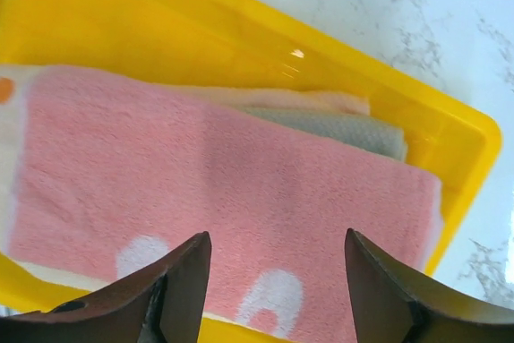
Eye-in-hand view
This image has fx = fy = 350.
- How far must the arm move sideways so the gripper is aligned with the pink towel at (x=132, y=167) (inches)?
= left by 3
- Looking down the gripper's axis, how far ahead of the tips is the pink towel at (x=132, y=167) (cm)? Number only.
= 7
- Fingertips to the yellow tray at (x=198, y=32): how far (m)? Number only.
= 0.19
